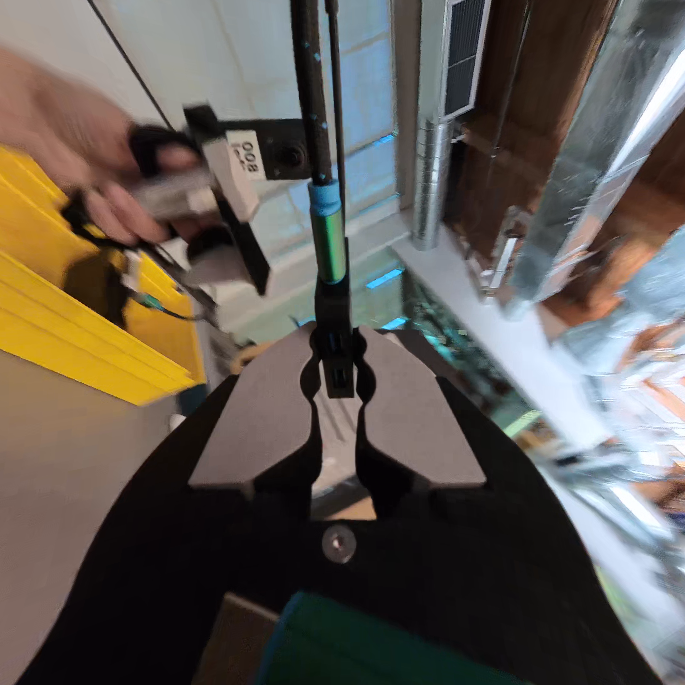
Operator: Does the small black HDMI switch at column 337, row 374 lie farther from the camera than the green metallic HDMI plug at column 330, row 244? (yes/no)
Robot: Yes.
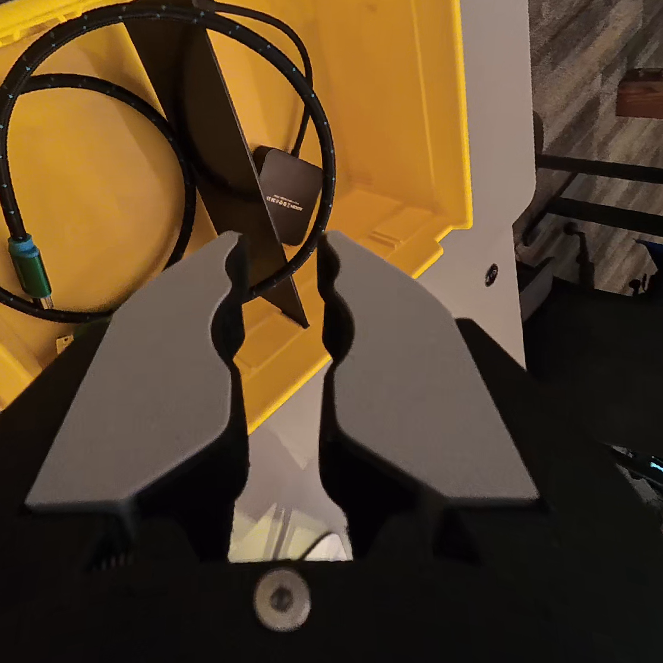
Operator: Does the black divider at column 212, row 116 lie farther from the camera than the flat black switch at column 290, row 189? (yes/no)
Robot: No.
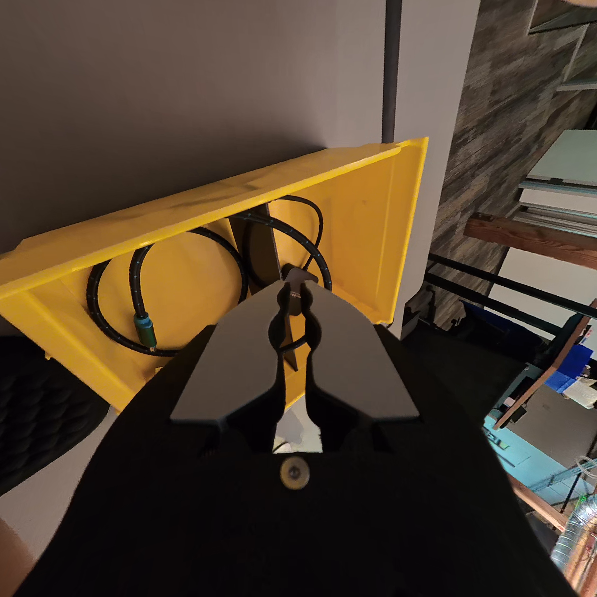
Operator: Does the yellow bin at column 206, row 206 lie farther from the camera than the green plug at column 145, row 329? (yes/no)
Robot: No.
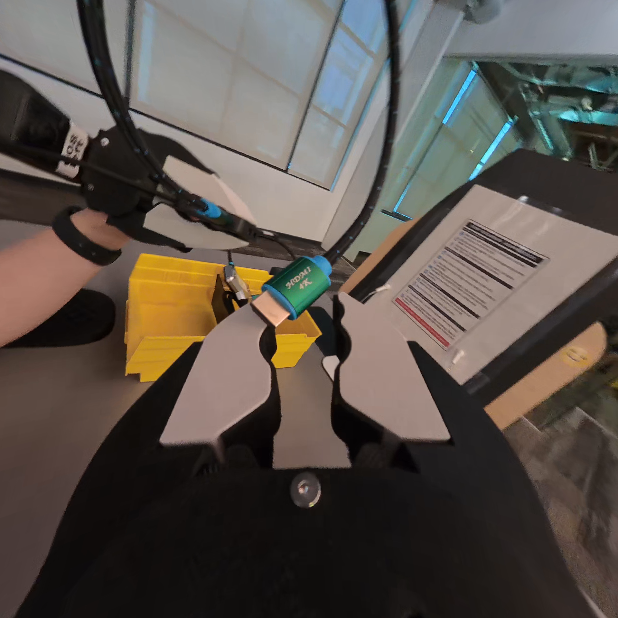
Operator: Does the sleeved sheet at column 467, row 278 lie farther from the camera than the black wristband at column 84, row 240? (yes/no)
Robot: Yes.
